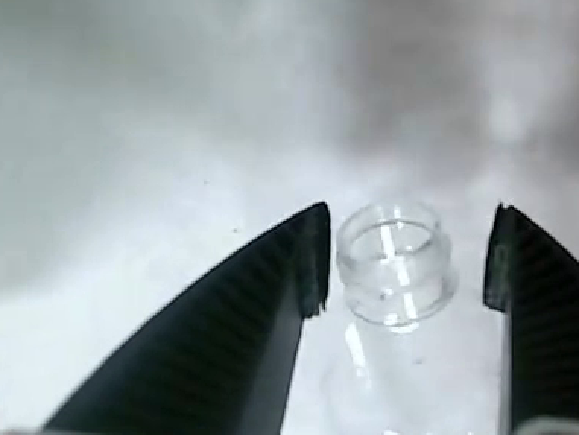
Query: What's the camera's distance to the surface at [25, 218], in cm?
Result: It's 14.9 cm away.
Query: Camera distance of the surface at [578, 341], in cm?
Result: Maybe 9.5 cm.
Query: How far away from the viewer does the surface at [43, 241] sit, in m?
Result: Roughly 0.151 m from the viewpoint.
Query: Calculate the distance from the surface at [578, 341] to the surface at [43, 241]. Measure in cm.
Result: They're about 10.8 cm apart.
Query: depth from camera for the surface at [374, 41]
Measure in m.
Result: Its depth is about 0.121 m.
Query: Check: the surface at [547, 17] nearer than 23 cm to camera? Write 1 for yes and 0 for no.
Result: 1
